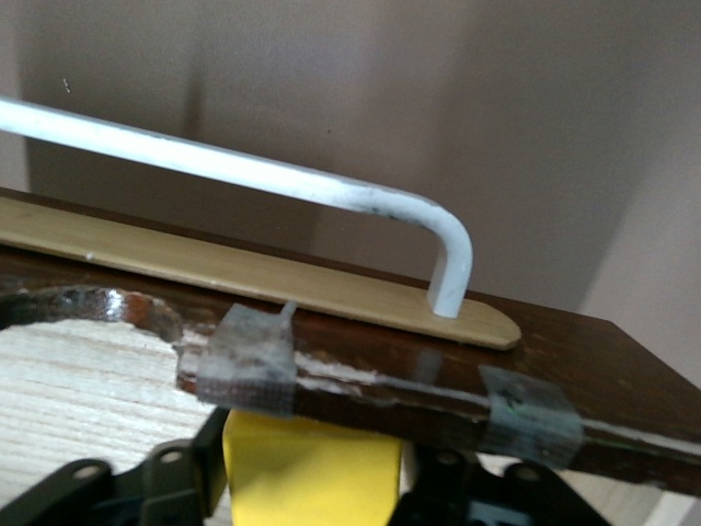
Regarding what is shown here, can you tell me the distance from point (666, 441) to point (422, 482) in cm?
5.4

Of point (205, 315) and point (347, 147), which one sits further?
point (347, 147)

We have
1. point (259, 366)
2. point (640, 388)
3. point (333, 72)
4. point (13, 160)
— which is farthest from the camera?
point (13, 160)

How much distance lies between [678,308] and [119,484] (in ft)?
1.068

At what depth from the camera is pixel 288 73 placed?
23.2 centimetres

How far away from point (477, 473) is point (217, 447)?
0.245 ft

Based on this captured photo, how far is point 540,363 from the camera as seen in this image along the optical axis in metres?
0.108

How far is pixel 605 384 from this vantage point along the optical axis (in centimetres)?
10.4

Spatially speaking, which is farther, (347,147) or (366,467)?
(347,147)

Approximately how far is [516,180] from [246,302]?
202 mm

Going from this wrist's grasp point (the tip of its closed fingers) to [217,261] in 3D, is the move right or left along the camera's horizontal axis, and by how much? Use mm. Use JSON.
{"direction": "left", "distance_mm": 25}

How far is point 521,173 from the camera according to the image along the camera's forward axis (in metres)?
0.249

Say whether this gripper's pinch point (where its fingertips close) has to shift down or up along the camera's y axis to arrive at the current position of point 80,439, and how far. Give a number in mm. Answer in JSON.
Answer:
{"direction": "down", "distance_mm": 54}

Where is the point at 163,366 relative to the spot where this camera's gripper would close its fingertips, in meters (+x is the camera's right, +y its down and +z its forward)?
(-0.101, 0.000, 0.085)

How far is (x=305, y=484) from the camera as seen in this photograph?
0.115 m

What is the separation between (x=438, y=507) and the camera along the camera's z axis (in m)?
0.089

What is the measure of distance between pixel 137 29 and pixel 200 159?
0.174 meters

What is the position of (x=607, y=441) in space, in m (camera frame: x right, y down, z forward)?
(0.053, 0.037, 0.087)

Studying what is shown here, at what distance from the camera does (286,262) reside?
12.5 cm

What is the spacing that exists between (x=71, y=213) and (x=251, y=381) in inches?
3.34

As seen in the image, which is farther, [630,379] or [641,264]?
[641,264]

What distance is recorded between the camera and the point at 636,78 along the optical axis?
0.229m

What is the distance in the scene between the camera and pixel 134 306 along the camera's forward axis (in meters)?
0.095

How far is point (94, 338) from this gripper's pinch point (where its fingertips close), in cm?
15.9

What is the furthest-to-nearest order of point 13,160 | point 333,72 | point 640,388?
1. point 13,160
2. point 333,72
3. point 640,388

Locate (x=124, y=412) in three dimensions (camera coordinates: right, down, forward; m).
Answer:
(-0.143, 0.092, 0.262)

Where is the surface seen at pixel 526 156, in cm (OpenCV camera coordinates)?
(10.1, -6.3, 24.5)
